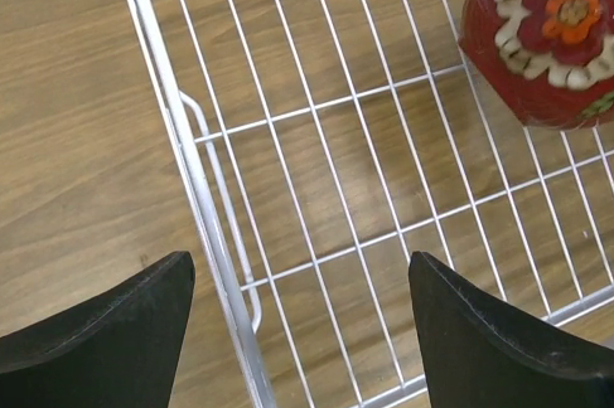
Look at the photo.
If the arm reached for the image centre instead of the dish rack at <600, 210>, which way would it need to shift to reach the dish rack at <600, 210>, right or left?
right

Suppose you stand behind the camera facing the same way. Which shoulder, right or left, is the dish rack at <600, 210> closer to?
right

